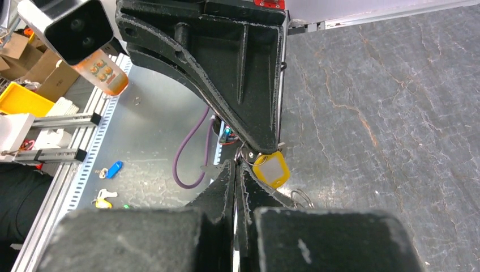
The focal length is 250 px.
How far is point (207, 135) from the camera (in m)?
0.525
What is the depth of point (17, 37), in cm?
222.6
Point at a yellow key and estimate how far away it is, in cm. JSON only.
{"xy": [270, 168], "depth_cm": 16.3}
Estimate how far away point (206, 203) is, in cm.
8.1
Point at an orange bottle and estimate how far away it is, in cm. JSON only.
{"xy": [97, 68], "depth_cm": 60.0}
